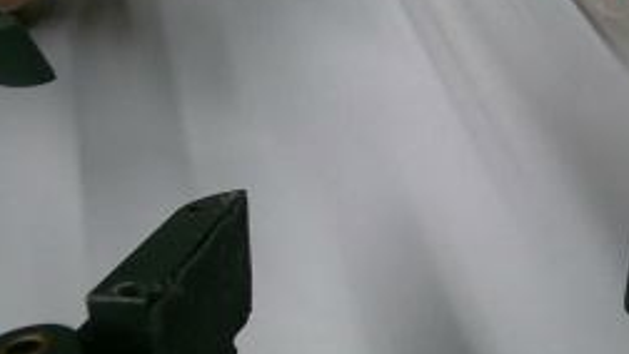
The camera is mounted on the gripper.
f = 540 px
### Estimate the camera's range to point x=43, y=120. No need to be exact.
24cm

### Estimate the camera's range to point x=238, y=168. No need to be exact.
21cm

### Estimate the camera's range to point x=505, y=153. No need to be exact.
18cm

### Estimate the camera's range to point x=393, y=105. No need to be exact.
20cm

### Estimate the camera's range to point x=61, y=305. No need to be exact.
20cm

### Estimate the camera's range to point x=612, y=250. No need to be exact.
16cm

